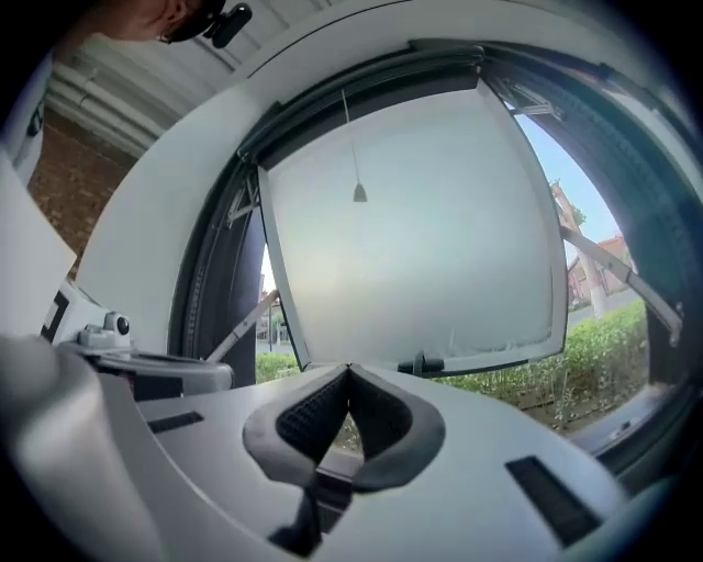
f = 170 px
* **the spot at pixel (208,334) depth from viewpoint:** 0.298 meters
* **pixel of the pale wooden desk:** Pale wooden desk not found
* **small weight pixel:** (359,193)
